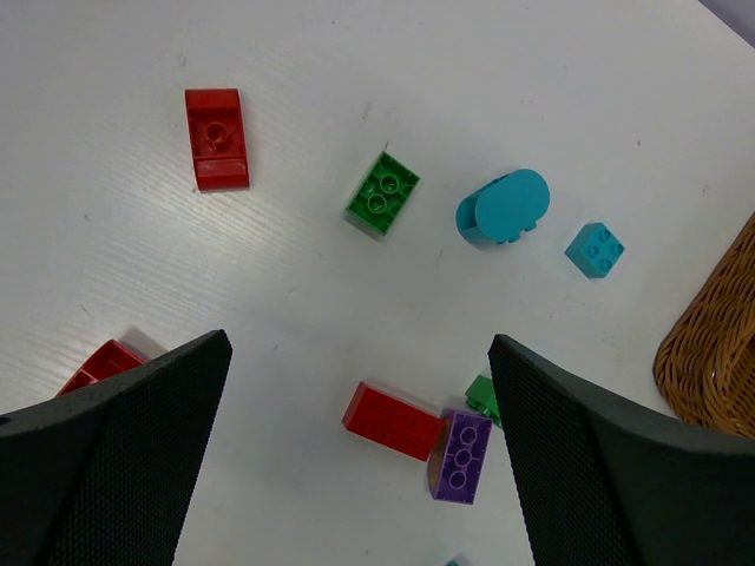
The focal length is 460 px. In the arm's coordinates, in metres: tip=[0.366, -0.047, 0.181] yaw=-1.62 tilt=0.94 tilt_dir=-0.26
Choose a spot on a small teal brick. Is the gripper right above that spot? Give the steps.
Small teal brick: at (596, 250)
Spot straight below the gripper: (299, 319)
Gap right in the image ≈ 0.223 m
Gap up in the image ≈ 0.052 m
Image right, in the arm's axes = (cos(yaw), sin(yaw)) = (cos(-1.62), sin(-1.62)) = (-0.049, -0.999)
Image up, in the arm's axes = (-sin(yaw), cos(yaw)) = (0.999, -0.049)
Move = gap right × image right + gap up × image up = 0.223 × (-0.049, -0.999) + 0.052 × (0.999, -0.049) = (0.041, -0.225) m
Target = tip + move = (0.366, -0.047) + (0.041, -0.225) = (0.407, -0.272) m
Distance to move = √(0.041² + (-0.225)²) = 0.229 m
Lined up (within 0.02 m)? 0.229 ≥ 0.02, so no
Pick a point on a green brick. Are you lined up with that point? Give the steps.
Green brick: at (389, 183)
Spot straight below the gripper: (299, 319)
Gap right in the image ≈ 0.058 m
Gap up in the image ≈ 0.093 m
Image right, in the arm's axes = (cos(yaw), sin(yaw)) = (cos(-1.62), sin(-1.62)) = (-0.049, -0.999)
Image up, in the arm's axes = (-sin(yaw), cos(yaw)) = (0.999, -0.049)
Move = gap right × image right + gap up × image up = 0.058 × (-0.049, -0.999) + 0.093 × (0.999, -0.049) = (0.090, -0.062) m
Target = tip + move = (0.366, -0.047) + (0.090, -0.062) = (0.456, -0.109) m
Distance to move = √(0.090² + (-0.062)²) = 0.109 m
Lined up (within 0.02 m)? 0.109 ≥ 0.02, so no
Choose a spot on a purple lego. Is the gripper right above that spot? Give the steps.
Purple lego: at (457, 459)
Spot straight below the gripper: (299, 319)
Gap right in the image ≈ 0.110 m
Gap up in the image ≈ -0.099 m
Image right, in the arm's axes = (cos(yaw), sin(yaw)) = (cos(-1.62), sin(-1.62)) = (-0.049, -0.999)
Image up, in the arm's axes = (-sin(yaw), cos(yaw)) = (0.999, -0.049)
Move = gap right × image right + gap up × image up = 0.110 × (-0.049, -0.999) + (-0.099) × (0.999, -0.049) = (-0.104, -0.105) m
Target = tip + move = (0.366, -0.047) + (-0.104, -0.105) = (0.262, -0.152) m
Distance to move = √((-0.104)² + (-0.105)²) = 0.148 m
Lined up (within 0.02 m)? 0.148 ≥ 0.02, so no
